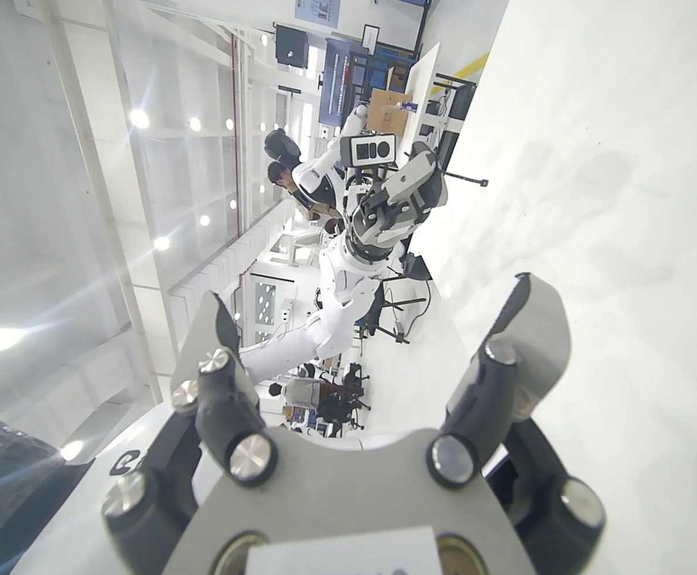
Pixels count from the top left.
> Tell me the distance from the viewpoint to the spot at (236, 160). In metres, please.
~5.43 m.
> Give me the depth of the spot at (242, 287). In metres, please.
~5.94 m.
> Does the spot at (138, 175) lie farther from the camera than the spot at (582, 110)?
Yes.
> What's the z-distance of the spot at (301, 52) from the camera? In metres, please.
~4.52 m.
